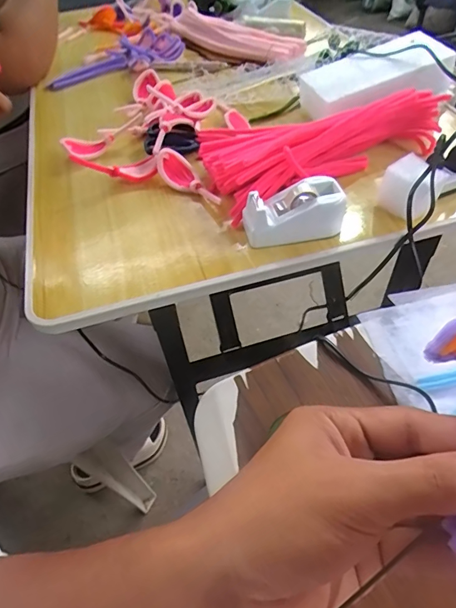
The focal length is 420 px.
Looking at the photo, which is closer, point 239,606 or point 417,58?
point 239,606

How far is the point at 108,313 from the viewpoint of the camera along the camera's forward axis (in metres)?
0.404

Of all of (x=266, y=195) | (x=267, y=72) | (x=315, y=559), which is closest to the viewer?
(x=315, y=559)

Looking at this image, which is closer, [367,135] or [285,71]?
[367,135]

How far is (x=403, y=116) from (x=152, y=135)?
323 mm

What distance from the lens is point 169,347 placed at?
53.8cm

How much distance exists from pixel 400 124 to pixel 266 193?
20.8cm

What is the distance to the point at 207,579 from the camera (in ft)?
0.531

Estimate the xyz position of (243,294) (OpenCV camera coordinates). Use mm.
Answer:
(46, -28, 1277)

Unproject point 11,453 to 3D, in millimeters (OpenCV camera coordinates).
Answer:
(-293, 202, 572)

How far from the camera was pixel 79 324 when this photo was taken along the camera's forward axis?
0.404 m

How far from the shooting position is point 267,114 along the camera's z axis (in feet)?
2.064

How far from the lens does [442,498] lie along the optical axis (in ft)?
0.512

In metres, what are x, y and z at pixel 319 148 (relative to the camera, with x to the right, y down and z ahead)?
(0.104, -0.177, 0.481)

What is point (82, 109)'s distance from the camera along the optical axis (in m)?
0.659

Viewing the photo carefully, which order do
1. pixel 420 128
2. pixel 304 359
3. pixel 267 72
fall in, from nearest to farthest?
pixel 304 359, pixel 420 128, pixel 267 72

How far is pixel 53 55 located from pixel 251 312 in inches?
32.45

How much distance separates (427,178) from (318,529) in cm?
37.2

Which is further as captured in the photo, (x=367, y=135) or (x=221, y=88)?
(x=221, y=88)

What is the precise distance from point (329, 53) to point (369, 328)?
538 mm

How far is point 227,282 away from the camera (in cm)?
41.5

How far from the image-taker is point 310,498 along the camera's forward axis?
0.515 ft
